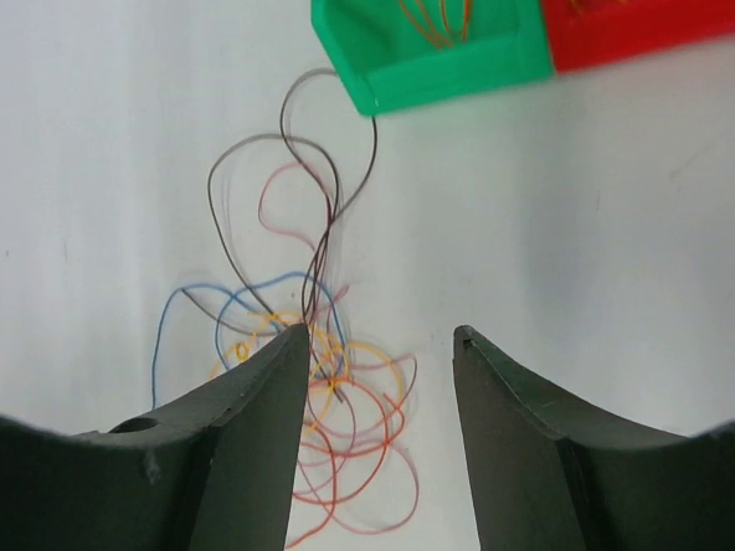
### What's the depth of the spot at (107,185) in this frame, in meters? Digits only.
0.518

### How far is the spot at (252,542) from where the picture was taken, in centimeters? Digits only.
8.5

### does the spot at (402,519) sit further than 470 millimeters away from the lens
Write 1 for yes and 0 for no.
0

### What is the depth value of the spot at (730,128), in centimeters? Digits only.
23.4

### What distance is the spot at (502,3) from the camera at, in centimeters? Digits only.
28.7

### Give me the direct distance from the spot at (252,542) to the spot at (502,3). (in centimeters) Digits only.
30.8

